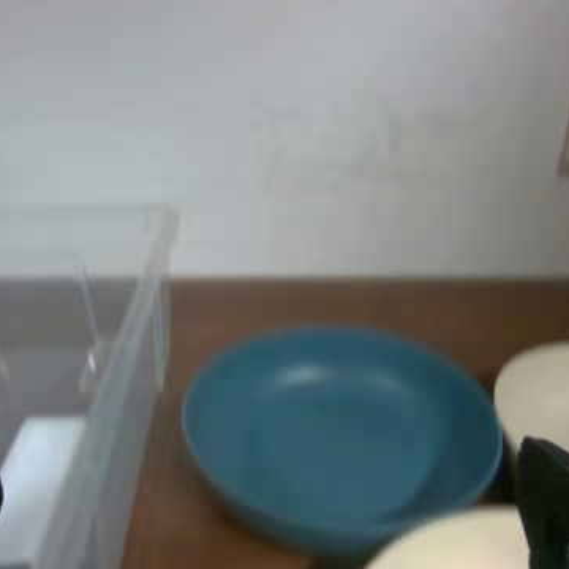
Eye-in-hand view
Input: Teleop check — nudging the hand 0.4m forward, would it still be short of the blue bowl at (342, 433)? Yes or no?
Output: No.
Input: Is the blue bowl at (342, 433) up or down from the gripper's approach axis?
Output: down
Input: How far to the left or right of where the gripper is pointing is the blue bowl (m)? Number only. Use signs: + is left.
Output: -0.070
